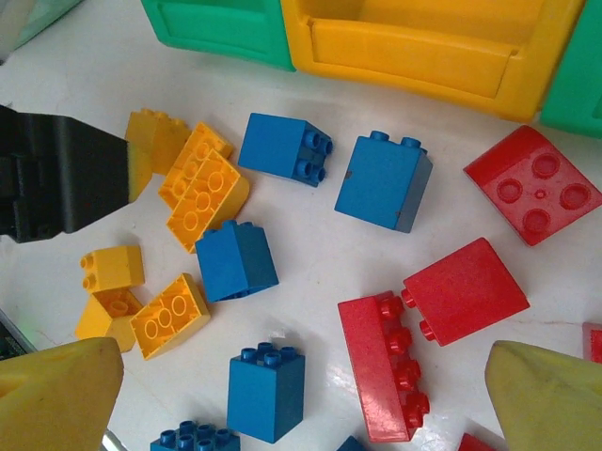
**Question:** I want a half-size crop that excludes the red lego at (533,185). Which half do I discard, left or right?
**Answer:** right

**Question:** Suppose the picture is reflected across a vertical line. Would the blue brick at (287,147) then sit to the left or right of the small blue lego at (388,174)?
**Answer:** right

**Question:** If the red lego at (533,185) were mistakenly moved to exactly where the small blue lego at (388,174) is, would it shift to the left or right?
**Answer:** left

